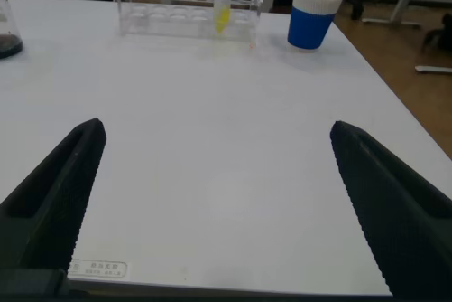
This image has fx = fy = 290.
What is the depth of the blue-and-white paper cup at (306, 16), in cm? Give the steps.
True size ≈ 6.3 cm
Edges: (291, 14), (332, 20)
Size in the image = √((332 − 291)² + (20 − 14)²) = 41 px
Distance = focal length × true size / size in the image = 290 × 6.3 / 41 = 44.6 cm
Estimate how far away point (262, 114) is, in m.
0.37
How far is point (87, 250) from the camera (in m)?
0.23
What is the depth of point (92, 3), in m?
0.62
